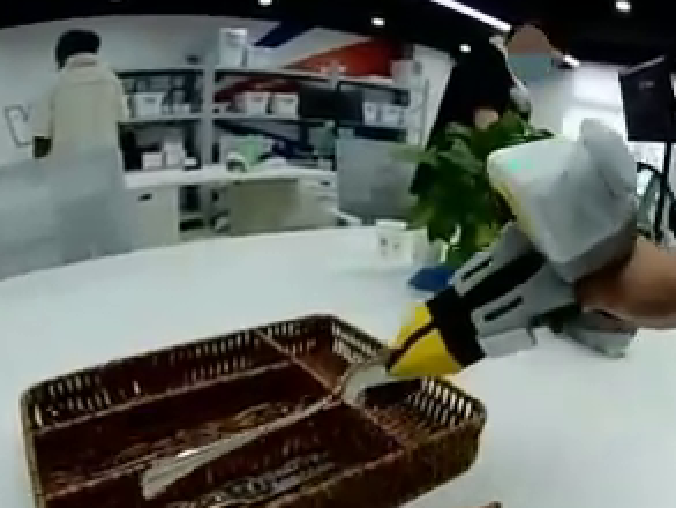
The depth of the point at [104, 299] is 73.4cm.
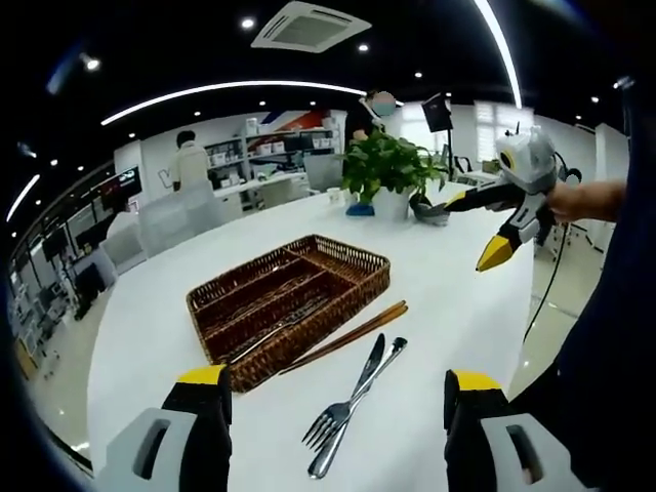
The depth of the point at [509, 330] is 26.3cm.
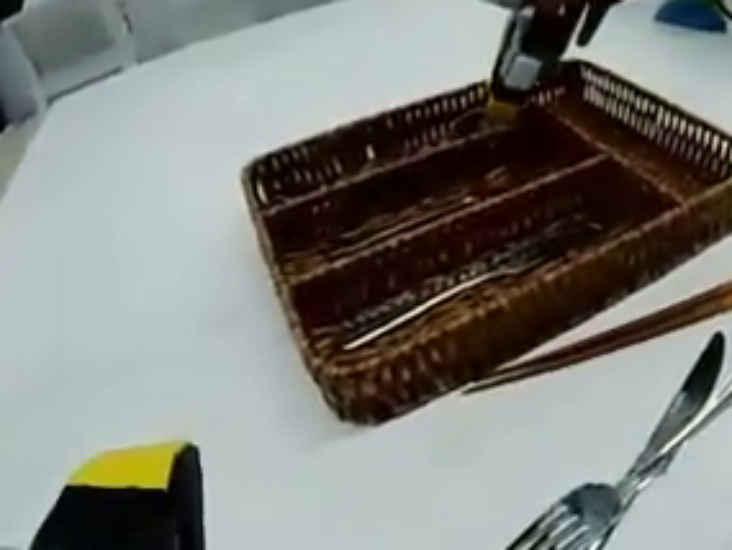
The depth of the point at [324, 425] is 30.8cm.
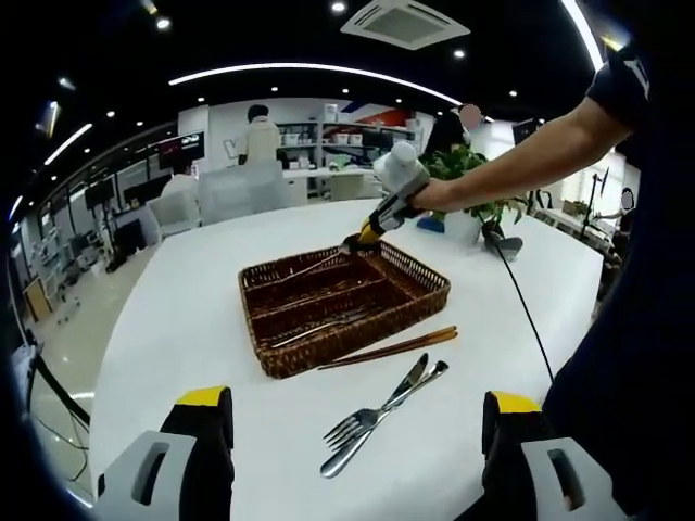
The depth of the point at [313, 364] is 29.9cm.
